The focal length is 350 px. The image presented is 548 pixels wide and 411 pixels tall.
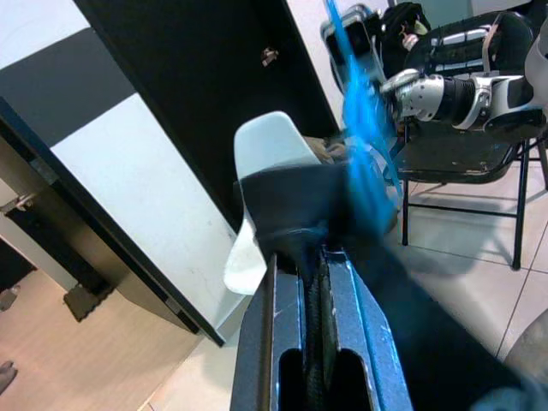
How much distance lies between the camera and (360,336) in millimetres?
69

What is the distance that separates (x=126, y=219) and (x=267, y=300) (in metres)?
1.145

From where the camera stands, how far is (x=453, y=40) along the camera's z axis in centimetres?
119.1

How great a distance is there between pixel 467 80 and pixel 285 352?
0.455 metres

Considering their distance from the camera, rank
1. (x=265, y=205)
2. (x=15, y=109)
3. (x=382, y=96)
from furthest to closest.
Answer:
(x=15, y=109), (x=382, y=96), (x=265, y=205)

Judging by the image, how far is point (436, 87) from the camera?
0.411 metres

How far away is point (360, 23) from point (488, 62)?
39.55 inches

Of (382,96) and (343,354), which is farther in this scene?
(382,96)

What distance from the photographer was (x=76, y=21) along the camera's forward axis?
3.308 ft

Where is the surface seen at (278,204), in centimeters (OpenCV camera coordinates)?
(0.1, 0.0, 10.0)

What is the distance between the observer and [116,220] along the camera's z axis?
1.106 meters

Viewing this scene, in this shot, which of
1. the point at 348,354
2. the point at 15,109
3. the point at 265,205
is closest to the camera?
the point at 348,354

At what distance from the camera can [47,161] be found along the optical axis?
3.247 feet

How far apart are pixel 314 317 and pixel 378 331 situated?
16 millimetres

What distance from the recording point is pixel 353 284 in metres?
0.081

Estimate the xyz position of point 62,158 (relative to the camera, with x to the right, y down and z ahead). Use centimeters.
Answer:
(-61.3, -12.6, 101.2)

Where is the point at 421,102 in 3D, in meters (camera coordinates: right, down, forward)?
(0.175, -0.120, 0.416)

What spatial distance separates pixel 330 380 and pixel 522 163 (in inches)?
53.51

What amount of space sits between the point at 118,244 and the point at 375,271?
1171mm

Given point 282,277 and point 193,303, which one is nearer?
point 282,277

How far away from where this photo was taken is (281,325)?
0.236 ft

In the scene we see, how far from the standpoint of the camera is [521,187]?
1169 millimetres

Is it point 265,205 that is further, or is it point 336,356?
point 265,205
